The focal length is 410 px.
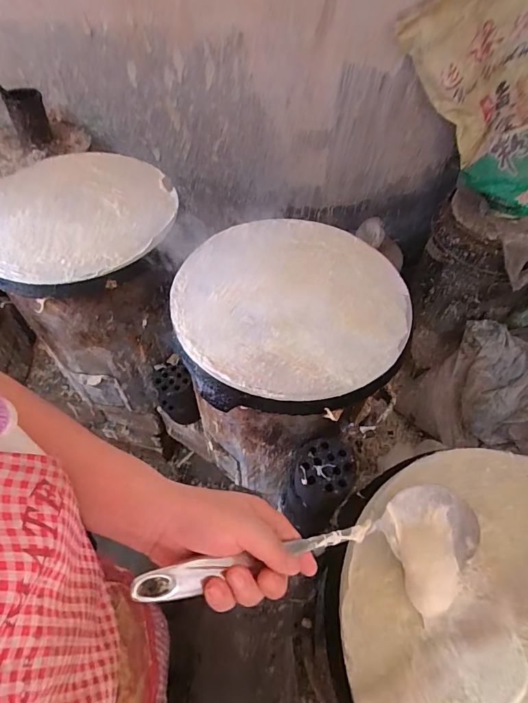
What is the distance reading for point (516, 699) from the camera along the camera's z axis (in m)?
0.374

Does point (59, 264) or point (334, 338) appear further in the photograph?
point (59, 264)

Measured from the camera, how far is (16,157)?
108.1 centimetres

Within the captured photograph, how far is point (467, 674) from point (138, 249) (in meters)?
0.714

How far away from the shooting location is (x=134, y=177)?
832mm

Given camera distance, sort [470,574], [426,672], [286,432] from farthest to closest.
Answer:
[286,432], [470,574], [426,672]

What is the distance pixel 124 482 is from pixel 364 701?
0.998 feet

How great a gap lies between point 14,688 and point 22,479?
0.096 m

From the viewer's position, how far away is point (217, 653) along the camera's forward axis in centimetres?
115.1

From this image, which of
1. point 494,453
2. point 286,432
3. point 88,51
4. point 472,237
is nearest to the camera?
point 494,453

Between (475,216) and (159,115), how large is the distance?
1062mm

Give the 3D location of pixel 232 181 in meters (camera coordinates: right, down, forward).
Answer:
(-0.122, -0.664, 1.592)

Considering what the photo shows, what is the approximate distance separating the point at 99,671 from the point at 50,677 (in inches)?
2.57

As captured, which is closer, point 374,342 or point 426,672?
point 426,672

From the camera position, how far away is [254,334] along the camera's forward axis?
610mm

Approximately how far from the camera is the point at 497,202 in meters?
1.290

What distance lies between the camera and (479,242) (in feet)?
4.469

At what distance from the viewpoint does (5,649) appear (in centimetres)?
19.2

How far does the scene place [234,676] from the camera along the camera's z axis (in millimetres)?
1086

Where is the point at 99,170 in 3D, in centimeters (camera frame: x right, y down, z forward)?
(-34.2, -37.6, 84.7)

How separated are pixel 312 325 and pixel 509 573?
382 mm

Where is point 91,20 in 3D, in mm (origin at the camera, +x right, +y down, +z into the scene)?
(-431, -828, 1018)

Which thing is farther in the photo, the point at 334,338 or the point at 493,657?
the point at 334,338
